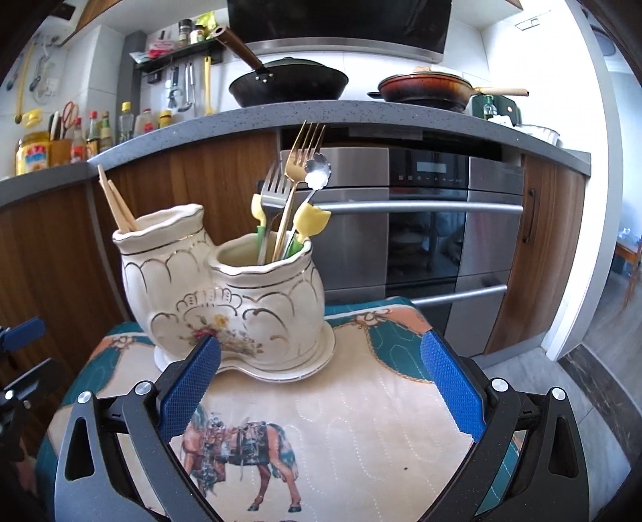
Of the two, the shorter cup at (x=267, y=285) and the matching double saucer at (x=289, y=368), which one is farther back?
the matching double saucer
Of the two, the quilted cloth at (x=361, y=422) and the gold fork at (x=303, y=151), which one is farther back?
the gold fork
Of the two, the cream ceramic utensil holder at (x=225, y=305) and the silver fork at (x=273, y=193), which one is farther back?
the silver fork
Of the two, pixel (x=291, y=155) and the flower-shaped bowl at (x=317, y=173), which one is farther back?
pixel (x=291, y=155)
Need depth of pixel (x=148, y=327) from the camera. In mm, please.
155 millimeters
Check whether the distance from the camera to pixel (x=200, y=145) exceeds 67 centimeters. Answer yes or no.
no
